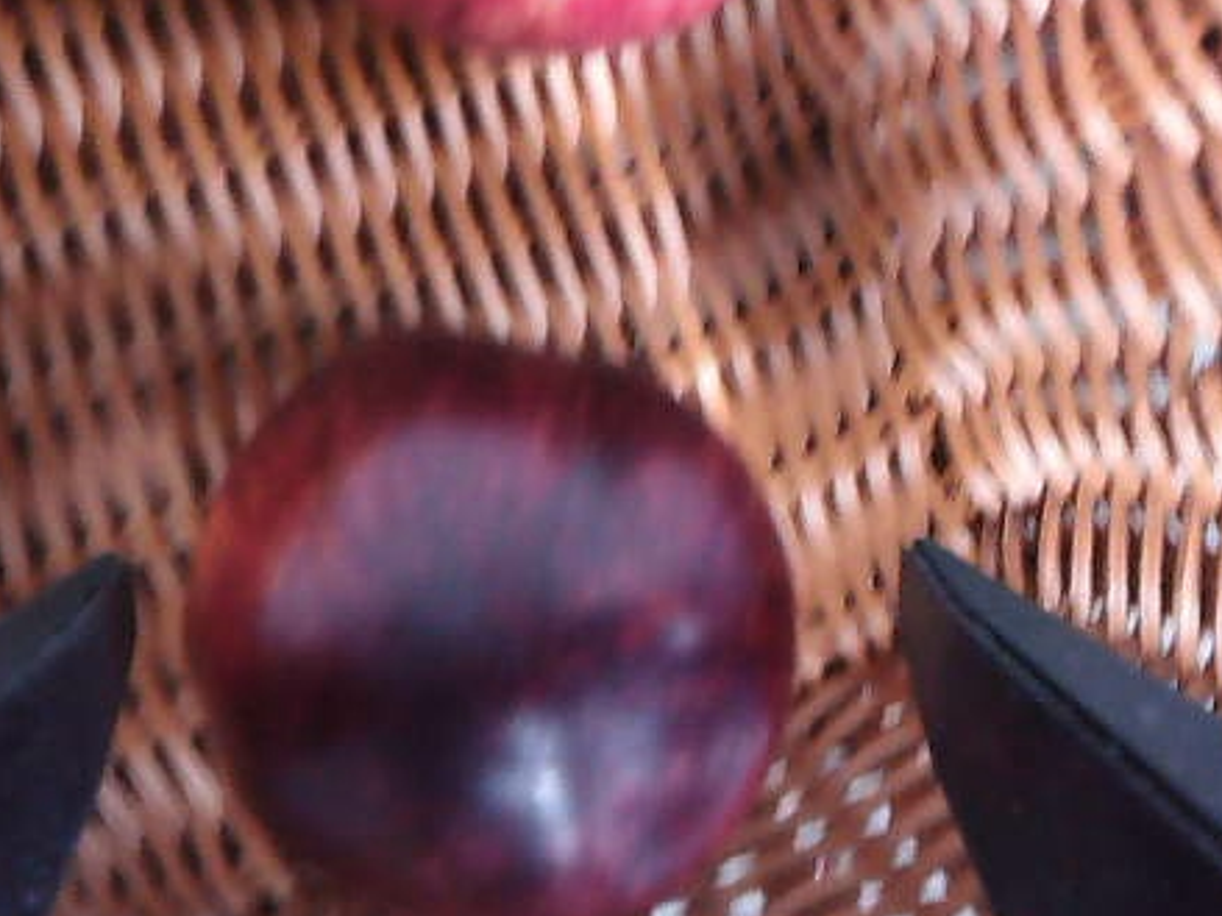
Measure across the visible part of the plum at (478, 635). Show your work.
Physical span ≈ 5.7 cm
Edge pixels: (190, 577), (787, 697)
Span in pixels = √((787 − 190)² + (697 − 577)²) = 609 px
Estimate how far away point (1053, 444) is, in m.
0.159
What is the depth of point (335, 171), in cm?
16.7
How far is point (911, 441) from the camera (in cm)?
17.5
